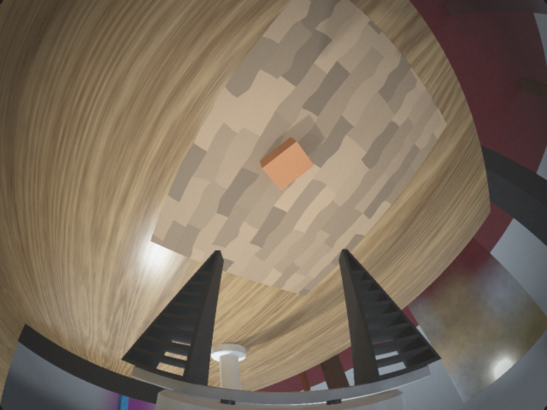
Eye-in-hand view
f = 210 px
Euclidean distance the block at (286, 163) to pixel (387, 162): 14.7 cm.
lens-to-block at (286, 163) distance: 20.4 cm.
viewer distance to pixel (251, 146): 21.3 cm.
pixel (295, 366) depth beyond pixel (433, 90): 39.5 cm.
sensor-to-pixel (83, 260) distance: 24.5 cm.
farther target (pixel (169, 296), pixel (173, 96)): Pixel (169, 296).
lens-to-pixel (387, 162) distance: 24.9 cm.
